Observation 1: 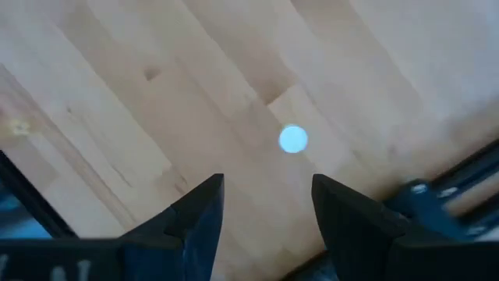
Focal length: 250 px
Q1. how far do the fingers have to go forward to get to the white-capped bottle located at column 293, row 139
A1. 0.19 metres

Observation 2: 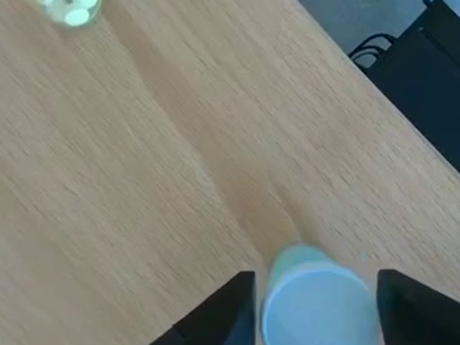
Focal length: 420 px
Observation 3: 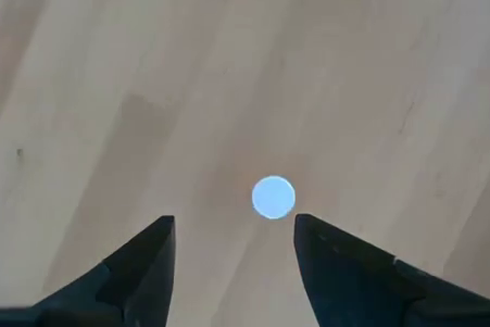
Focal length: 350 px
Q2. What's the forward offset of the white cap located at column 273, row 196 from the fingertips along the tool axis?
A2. 0.10 metres

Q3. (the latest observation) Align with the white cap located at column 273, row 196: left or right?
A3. Right

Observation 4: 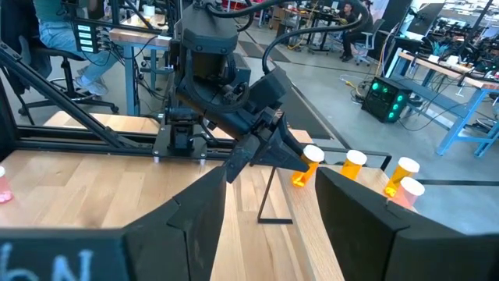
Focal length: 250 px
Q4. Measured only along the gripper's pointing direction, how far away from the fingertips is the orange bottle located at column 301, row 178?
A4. 0.22 metres

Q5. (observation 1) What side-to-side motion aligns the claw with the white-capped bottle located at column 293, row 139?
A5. 0.04 metres to the right

